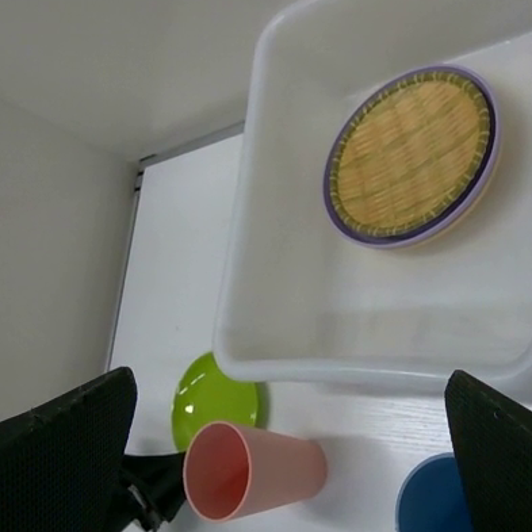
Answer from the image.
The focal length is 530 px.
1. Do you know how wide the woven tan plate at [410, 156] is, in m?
Maybe 0.189 metres.
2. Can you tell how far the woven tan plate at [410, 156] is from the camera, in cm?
It's roughly 53.6 centimetres from the lens.
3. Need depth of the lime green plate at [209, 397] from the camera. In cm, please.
It's 67.6 centimetres away.
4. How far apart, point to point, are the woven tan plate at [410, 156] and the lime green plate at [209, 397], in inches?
Just about 14.9 inches.
